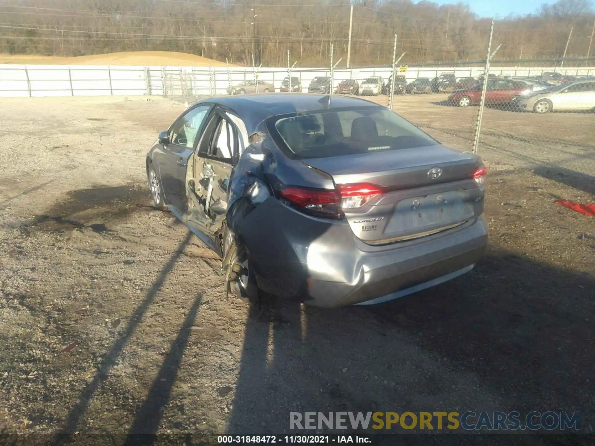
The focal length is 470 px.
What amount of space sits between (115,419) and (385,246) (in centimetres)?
191

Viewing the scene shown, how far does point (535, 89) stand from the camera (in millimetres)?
22906

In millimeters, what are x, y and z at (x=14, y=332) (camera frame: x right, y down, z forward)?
(-2077, 804, 3428)

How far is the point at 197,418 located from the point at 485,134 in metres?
12.8

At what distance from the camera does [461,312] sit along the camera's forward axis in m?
3.68

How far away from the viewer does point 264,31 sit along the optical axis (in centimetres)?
6762

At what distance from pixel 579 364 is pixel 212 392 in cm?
235

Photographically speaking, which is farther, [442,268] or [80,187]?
[80,187]

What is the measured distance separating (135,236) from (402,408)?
382 centimetres

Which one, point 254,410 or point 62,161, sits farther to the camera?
point 62,161

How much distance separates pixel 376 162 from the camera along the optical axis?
318 centimetres

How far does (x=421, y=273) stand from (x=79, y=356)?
240 cm

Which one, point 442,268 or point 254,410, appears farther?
point 442,268

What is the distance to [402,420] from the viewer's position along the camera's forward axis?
2.60 metres

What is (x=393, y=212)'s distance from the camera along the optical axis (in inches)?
122

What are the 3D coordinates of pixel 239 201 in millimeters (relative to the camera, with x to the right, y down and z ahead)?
(-449, -164, 3607)

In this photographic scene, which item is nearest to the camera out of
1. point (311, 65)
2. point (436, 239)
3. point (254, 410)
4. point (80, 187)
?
point (254, 410)

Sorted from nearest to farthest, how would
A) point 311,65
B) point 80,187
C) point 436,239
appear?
point 436,239 → point 80,187 → point 311,65

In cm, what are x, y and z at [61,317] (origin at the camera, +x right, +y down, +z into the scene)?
(-185, 74, 365)

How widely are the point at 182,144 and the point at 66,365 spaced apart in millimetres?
2740

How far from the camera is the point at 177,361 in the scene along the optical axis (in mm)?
3111

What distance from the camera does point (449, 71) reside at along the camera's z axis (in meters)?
44.2

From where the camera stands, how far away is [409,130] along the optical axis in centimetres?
407
